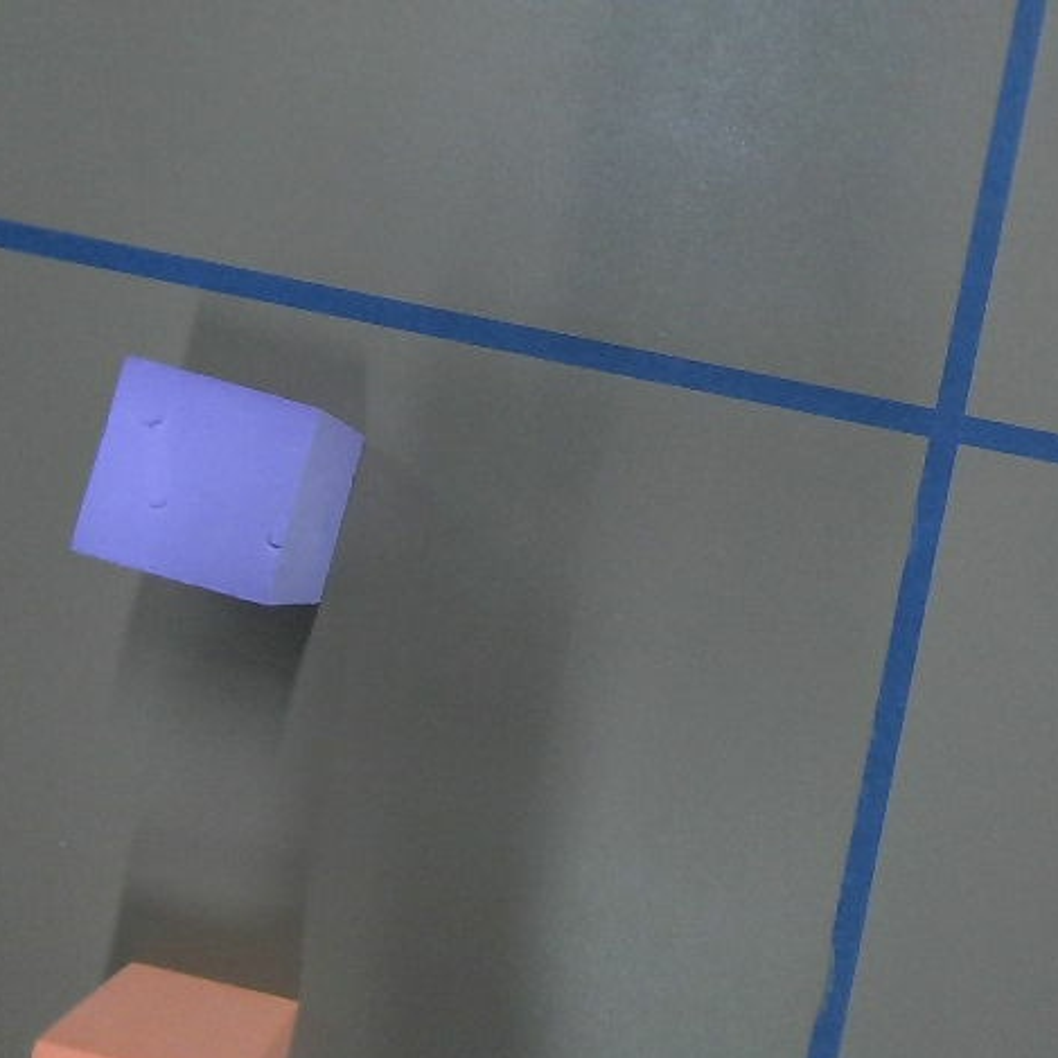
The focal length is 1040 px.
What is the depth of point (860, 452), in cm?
36.4
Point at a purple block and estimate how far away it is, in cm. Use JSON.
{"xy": [219, 483], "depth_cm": 30.7}
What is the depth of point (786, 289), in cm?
36.7
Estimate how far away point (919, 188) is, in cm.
36.8
